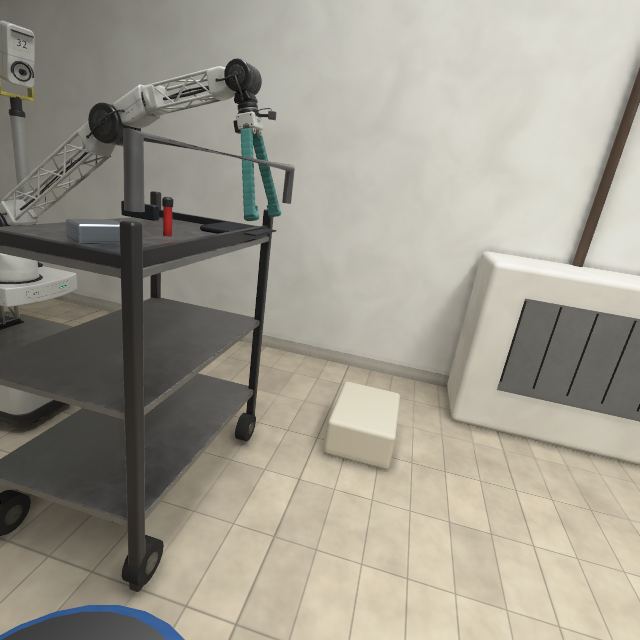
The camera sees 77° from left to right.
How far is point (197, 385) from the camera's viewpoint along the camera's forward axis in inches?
68.95

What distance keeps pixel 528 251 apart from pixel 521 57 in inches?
38.89

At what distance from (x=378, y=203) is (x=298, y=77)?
84.8 centimetres

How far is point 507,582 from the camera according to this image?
51.82 inches

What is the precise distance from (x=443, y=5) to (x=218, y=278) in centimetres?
202.0

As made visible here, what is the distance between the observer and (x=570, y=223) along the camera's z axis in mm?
2202

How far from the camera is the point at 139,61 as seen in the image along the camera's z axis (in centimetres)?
250.3

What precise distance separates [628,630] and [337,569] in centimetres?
89.0

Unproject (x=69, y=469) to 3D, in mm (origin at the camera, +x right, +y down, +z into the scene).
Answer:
(-745, 444, 1197)

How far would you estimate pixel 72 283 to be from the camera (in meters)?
1.91

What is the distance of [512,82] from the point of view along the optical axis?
2082mm

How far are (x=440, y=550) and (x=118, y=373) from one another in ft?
3.97

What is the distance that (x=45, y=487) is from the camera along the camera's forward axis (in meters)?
1.12

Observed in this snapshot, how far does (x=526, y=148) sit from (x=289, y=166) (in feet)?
4.69

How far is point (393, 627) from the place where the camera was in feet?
3.71

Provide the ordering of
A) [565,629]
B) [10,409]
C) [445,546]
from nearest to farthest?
[565,629], [445,546], [10,409]

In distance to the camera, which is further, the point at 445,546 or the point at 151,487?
the point at 445,546

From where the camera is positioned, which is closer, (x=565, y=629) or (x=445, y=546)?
(x=565, y=629)

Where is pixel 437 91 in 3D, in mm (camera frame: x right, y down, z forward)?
(634, -1233, 2173)

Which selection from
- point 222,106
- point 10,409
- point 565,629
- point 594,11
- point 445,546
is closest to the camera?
point 565,629

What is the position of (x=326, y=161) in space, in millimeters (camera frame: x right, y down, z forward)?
(39, -949, 2411)

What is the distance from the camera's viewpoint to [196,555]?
125.8 cm

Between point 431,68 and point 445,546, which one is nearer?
point 445,546
